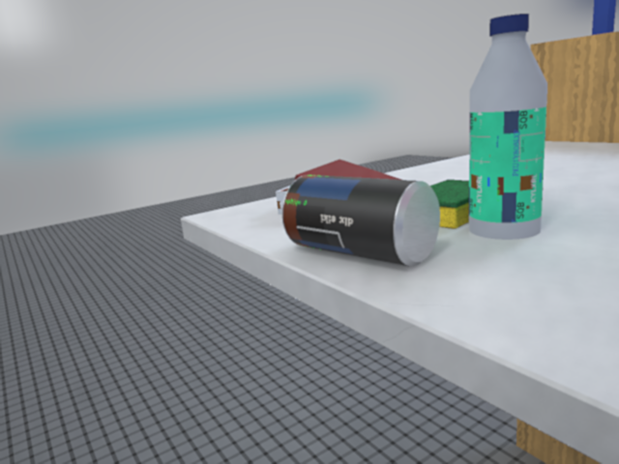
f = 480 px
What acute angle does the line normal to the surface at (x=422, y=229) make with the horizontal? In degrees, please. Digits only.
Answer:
0
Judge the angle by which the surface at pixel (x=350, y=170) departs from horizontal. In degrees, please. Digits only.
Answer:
18
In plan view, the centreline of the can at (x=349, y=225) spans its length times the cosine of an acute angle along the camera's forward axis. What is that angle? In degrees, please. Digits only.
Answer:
47
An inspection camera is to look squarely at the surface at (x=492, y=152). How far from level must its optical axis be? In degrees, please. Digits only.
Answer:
0
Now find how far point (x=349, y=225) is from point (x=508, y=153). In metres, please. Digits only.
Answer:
0.148
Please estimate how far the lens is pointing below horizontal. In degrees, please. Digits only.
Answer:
16
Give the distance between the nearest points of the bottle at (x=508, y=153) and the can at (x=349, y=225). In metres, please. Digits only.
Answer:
0.056
